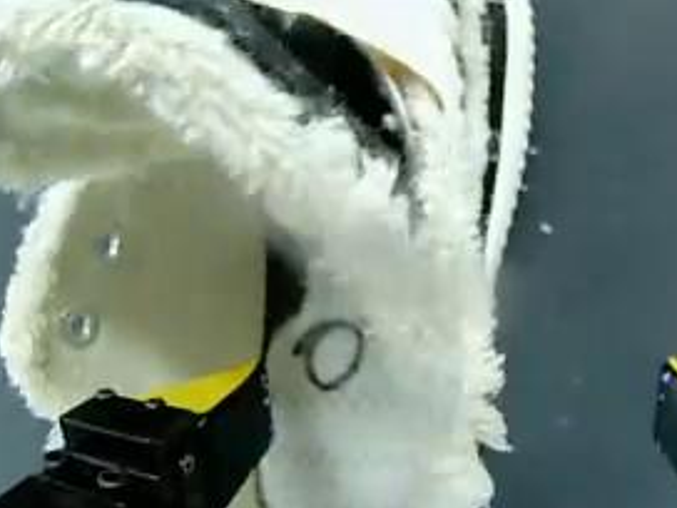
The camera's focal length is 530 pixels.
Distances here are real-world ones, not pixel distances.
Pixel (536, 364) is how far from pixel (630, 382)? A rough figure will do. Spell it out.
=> Four centimetres
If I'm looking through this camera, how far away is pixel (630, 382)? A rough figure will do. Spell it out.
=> Seventeen centimetres
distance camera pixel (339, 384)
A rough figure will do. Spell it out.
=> Seventeen centimetres
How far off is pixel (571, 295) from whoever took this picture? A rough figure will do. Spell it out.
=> Seventeen centimetres
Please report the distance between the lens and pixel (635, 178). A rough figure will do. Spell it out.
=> Sixteen centimetres
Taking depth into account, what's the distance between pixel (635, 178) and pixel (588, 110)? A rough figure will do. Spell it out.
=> Three centimetres
